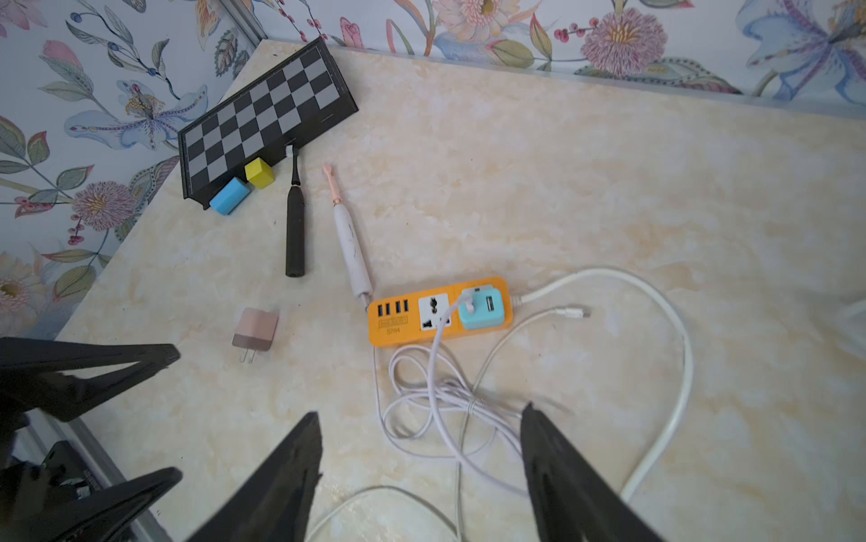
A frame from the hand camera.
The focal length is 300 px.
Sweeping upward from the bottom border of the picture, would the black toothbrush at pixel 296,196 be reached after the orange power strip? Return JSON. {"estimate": "yes"}
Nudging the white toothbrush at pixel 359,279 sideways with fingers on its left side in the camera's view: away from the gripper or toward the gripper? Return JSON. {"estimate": "toward the gripper"}
